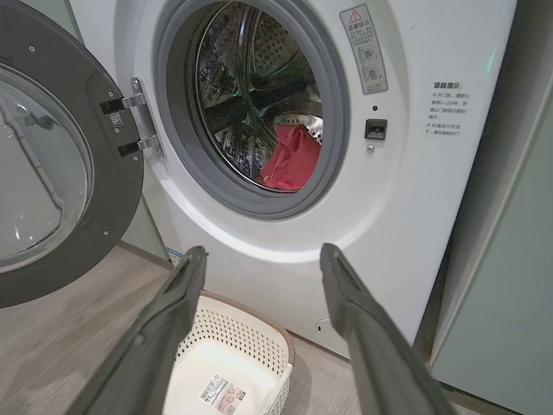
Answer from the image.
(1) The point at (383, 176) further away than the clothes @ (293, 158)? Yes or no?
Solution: no
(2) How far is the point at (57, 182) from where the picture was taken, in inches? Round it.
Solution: about 17 in
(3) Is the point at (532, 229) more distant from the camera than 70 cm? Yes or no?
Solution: no
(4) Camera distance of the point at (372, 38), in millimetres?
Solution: about 268 mm
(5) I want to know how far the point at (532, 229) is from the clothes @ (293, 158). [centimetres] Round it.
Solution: about 38 cm
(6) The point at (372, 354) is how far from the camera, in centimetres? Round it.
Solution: about 7 cm
